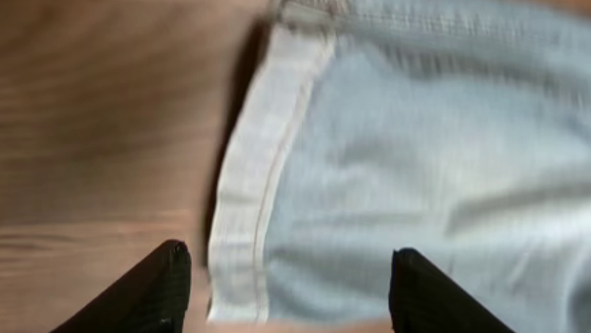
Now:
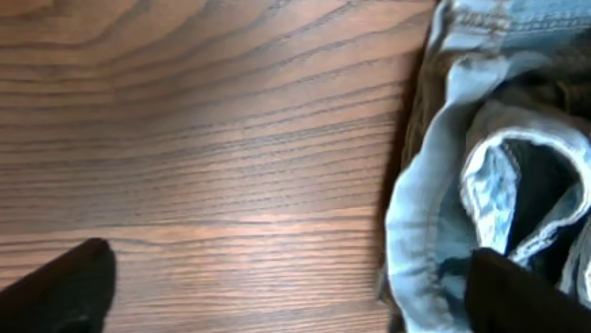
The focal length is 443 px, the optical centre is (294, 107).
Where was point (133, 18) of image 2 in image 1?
[39, 27]
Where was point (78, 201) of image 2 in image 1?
out of view
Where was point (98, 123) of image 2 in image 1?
[12, 124]
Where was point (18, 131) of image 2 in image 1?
out of view
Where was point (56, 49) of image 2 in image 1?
out of view
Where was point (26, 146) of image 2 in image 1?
out of view
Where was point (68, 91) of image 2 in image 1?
out of view
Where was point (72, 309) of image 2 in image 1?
on the gripper
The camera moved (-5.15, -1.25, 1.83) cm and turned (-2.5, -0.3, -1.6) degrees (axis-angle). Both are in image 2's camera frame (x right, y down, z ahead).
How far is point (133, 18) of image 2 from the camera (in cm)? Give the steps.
Match in image 1: (39, 27)
Lens distortion: small
Without the rotation = (39, 27) rotated by (2.5, 0.3, 1.6) degrees = (42, 0)
Shift in x = 42 - 133 = -91 px
Pixels from centre = 42 - 294 = -252 px
Depth = (focal length * move right - pixels from centre * move ahead) / shift = (443 * (-5.15) - (-252) * 1.83) / (-91) = (-2281.45 - (-461.16)) / (-91) = -1820.29 / (-91) = 20.0 cm
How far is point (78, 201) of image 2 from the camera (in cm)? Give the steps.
Match in image 1: out of view, so can't triangulate
Depth ~ 22.1 cm
